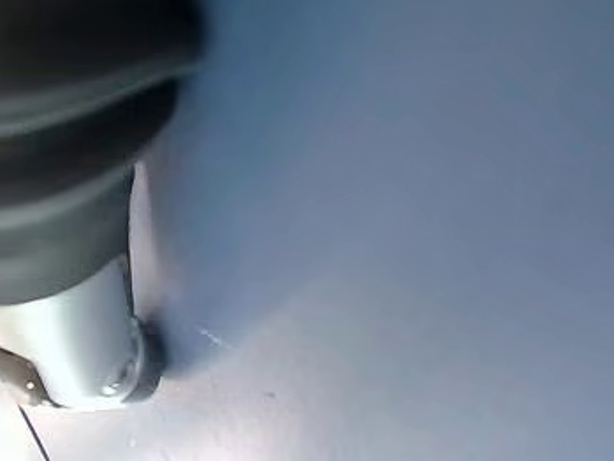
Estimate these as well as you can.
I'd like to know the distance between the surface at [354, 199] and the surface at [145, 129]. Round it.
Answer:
~3 cm
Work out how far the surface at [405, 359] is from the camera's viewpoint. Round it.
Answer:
~7 cm
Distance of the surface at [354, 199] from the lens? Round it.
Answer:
~7 cm
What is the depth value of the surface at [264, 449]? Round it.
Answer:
~10 cm
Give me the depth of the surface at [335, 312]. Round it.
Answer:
~7 cm
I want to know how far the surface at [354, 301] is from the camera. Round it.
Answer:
~7 cm
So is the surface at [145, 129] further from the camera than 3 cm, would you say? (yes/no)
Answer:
yes
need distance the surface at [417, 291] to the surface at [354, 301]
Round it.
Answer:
~1 cm
